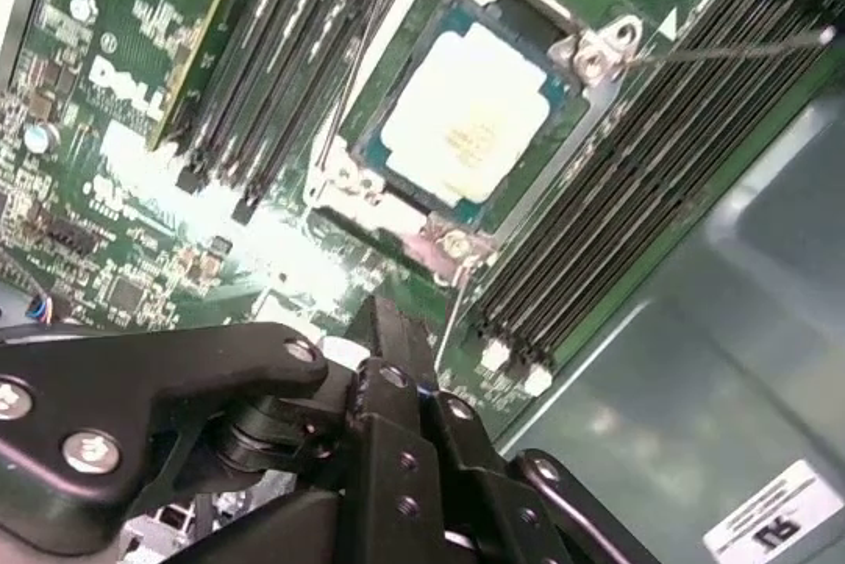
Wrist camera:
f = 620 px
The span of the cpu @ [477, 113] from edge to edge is 4.4 cm.
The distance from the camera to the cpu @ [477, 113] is 19.7 cm.
